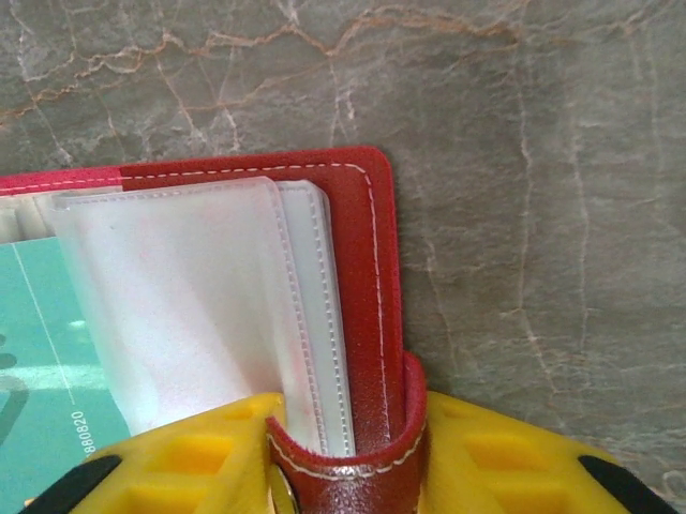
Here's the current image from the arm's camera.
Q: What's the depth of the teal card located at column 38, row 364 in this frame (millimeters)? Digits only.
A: 100
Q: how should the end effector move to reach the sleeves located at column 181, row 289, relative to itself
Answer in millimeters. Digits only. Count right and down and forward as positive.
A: [-34, -29, 4]
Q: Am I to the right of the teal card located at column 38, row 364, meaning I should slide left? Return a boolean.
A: true
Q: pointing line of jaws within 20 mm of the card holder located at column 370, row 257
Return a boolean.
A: false
